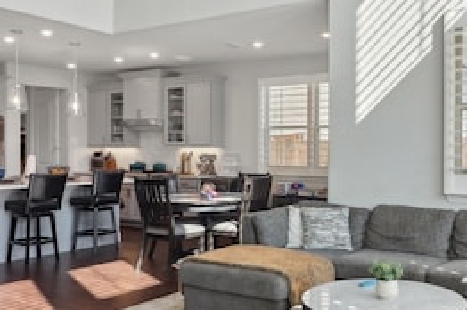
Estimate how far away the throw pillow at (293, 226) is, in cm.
474.2
